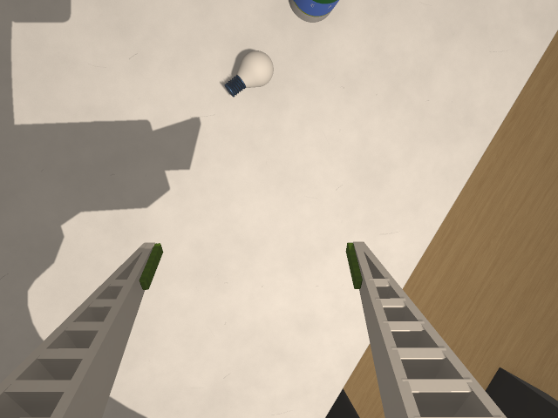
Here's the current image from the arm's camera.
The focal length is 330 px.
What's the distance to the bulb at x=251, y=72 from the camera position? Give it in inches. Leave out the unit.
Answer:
13.7
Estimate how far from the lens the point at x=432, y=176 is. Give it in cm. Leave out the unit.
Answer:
43.6
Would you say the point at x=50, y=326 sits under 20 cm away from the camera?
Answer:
No
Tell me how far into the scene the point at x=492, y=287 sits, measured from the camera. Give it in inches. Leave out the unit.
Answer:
61.4
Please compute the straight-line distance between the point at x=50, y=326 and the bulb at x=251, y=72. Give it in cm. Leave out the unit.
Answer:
35.6
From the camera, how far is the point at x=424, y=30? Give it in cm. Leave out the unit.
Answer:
41.1
